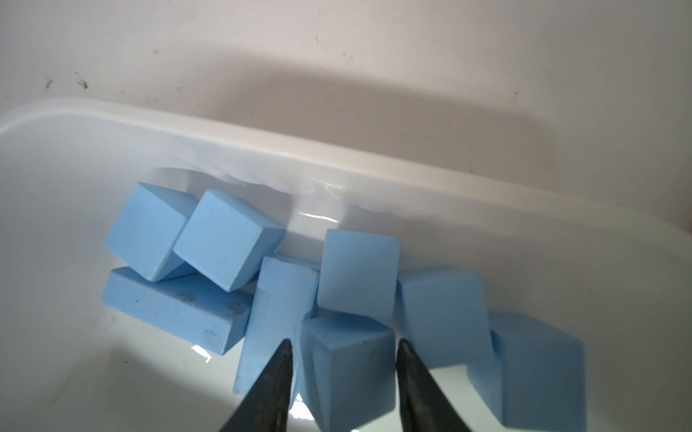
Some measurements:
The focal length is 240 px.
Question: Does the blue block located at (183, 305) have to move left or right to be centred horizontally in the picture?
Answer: right

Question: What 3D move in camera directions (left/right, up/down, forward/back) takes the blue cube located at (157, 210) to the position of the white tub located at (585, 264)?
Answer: right 19.8 centimetres / down 2.4 centimetres / forward 1.3 centimetres

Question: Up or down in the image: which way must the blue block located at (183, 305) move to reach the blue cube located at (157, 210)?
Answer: up

